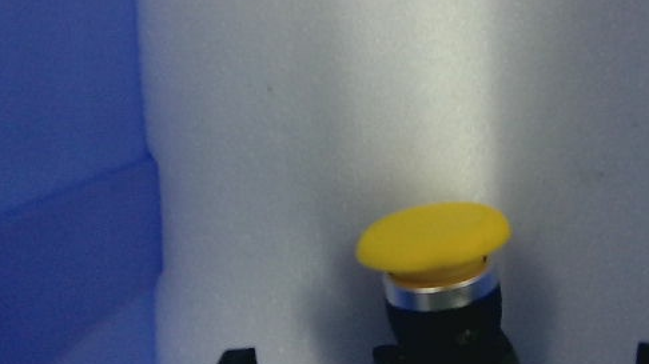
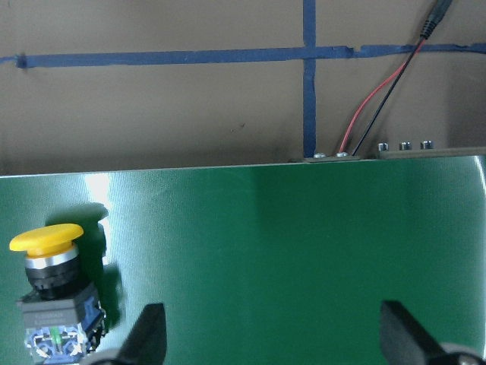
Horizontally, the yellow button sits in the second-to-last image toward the right.
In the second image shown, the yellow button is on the left.
